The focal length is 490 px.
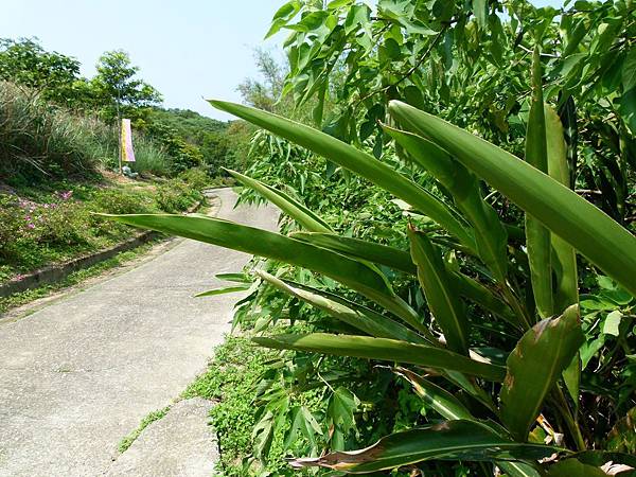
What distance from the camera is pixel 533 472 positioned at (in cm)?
81

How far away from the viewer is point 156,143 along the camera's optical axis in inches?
914

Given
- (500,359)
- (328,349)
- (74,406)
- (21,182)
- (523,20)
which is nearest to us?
(328,349)

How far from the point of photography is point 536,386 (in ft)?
2.07

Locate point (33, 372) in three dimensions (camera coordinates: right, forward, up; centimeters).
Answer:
(-213, 365, -101)

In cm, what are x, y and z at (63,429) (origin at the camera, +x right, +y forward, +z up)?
(-148, 282, -111)

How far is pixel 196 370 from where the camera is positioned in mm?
3654

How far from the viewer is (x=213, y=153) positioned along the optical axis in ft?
117

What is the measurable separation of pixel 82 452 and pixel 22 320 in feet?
9.63

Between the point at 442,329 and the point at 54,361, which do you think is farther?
the point at 54,361

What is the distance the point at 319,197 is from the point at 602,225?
1863 millimetres

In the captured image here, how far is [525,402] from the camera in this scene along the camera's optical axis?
656mm

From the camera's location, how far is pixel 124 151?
14.5m

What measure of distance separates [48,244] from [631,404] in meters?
7.60

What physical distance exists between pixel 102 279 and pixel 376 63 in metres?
6.33

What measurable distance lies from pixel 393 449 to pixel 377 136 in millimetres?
912

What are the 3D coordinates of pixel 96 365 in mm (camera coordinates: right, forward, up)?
(-1715, 3783, -983)

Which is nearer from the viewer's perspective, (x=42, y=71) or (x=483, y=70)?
(x=483, y=70)

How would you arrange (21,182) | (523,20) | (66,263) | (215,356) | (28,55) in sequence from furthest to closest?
1. (28,55)
2. (21,182)
3. (66,263)
4. (215,356)
5. (523,20)

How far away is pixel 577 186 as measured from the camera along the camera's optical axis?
1710mm

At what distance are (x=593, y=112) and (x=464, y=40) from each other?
676 mm

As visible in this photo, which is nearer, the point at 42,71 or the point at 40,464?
the point at 40,464

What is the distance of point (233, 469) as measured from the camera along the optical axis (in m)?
2.20
